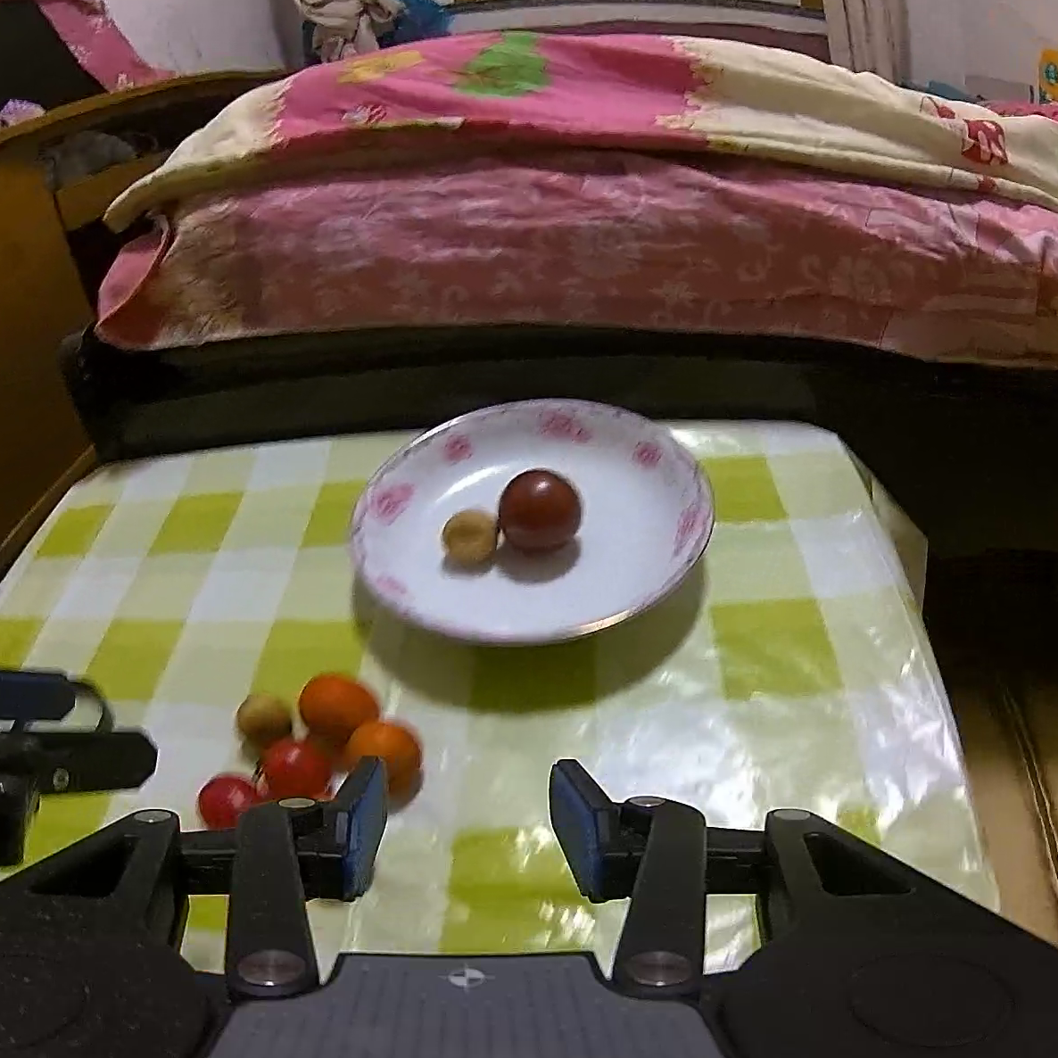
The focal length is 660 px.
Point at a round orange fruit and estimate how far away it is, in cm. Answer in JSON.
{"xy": [375, 735], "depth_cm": 25.6}
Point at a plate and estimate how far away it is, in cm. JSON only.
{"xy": [647, 506], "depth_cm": 34.2}
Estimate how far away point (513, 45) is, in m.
0.365
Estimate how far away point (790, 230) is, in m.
0.311
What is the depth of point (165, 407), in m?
0.446
